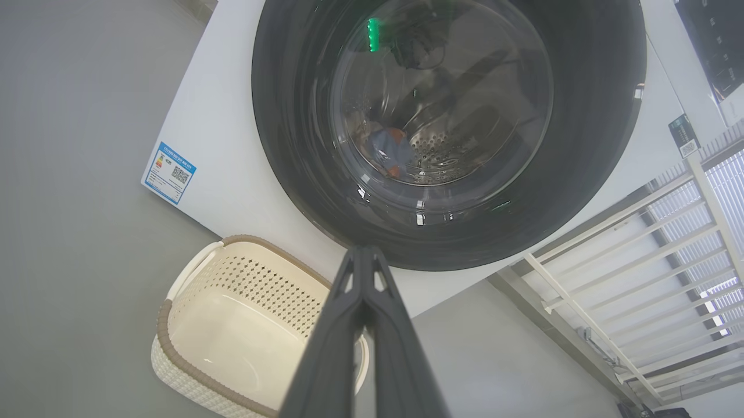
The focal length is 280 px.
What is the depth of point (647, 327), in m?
1.53
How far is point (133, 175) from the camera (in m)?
0.53
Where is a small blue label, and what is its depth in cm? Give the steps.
Location: (171, 172)
Edge pixels: (151, 163), (188, 183)
Size in the image = √((188 − 151)² + (183 − 163)²) = 42 px
Real size ≈ 7.2 cm
Depth = focal length × real size ÷ size in the image = 280 × 7.2 ÷ 42 = 48.0 cm
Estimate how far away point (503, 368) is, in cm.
103.1
